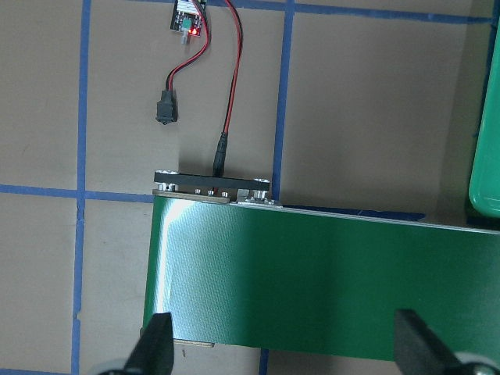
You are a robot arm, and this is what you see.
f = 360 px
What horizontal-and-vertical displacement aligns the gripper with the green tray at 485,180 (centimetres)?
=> right 26.6, up 3.7
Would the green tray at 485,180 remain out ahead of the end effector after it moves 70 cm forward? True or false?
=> False.
